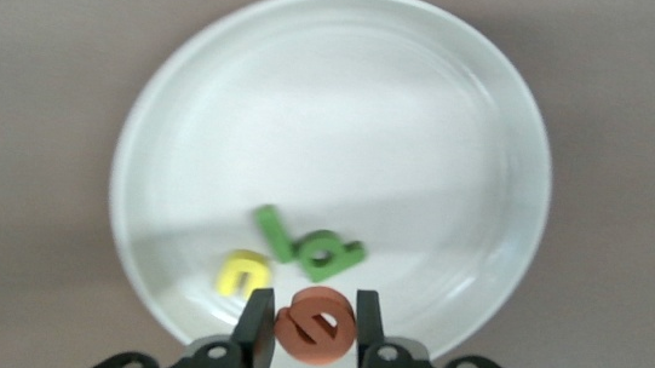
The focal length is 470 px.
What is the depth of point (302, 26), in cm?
19.8
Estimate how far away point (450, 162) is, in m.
0.234
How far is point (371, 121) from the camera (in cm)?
22.3
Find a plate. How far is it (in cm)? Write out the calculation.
Location: (357, 110)
Endpoints: (116, 156), (549, 181)
Size in pixels = √((549 − 116)² + (181 − 156)²) = 434 px
Real size ≈ 19.4 cm
Distance from the camera = focal length × real size / size in pixels = 470 × 19.4 / 434 = 21.0 cm
